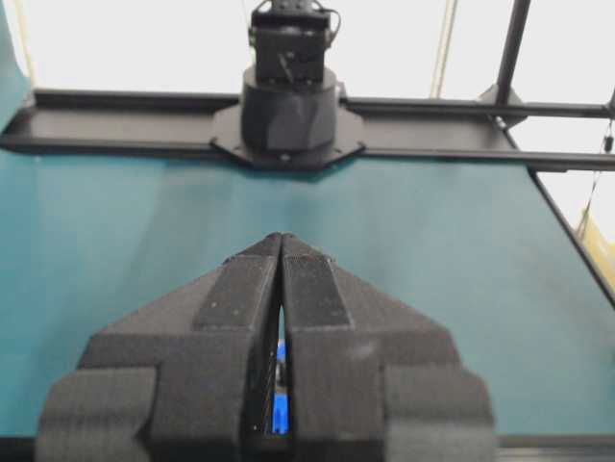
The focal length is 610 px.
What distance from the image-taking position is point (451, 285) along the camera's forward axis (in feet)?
1.940

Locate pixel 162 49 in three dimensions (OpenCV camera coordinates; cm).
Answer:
(-31.5, -41.9, 144.2)

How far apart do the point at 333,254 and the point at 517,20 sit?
22.01 inches

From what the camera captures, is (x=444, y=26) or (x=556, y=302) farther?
(x=444, y=26)

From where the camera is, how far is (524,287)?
0.591 meters

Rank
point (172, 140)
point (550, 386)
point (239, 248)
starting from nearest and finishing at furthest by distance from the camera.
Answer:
point (550, 386) < point (239, 248) < point (172, 140)

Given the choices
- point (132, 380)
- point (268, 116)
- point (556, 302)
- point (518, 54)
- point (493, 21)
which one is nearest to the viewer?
point (132, 380)

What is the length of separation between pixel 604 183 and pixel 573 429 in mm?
540

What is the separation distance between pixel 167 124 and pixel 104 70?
0.647 m

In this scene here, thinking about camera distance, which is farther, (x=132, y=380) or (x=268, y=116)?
(x=268, y=116)

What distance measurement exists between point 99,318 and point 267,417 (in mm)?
473

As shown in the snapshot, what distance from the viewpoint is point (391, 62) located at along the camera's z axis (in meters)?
1.452

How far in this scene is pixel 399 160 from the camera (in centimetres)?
82.4

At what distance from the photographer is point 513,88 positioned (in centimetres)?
101.4

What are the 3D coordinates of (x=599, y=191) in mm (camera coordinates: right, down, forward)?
(445, -53, 895)

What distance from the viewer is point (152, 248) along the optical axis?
635 millimetres

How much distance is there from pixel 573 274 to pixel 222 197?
0.390 meters

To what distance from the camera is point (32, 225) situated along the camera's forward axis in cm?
66.6

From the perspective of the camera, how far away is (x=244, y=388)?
6.4 centimetres

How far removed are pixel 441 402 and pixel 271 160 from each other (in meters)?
0.721

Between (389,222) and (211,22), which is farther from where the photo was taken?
(211,22)

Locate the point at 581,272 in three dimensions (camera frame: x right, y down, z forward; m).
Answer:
(0.287, 0.046, 0.612)

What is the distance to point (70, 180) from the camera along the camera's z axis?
75.7 cm
